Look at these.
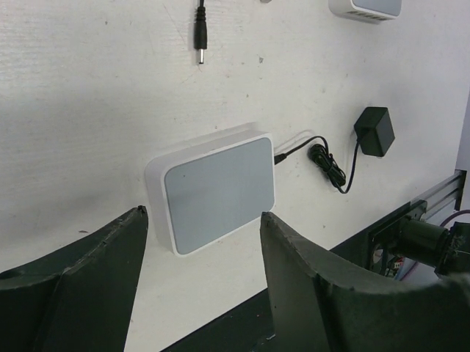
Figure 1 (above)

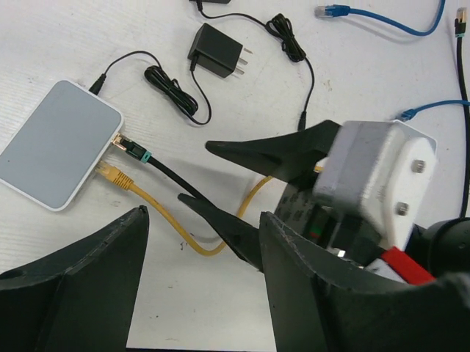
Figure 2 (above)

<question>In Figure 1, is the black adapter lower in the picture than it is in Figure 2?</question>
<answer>yes</answer>
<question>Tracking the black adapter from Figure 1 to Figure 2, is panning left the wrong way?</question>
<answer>no</answer>
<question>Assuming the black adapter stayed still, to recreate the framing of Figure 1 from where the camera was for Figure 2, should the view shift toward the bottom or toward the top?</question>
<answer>toward the top</answer>
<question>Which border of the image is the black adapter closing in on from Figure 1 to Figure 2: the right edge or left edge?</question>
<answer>left edge</answer>
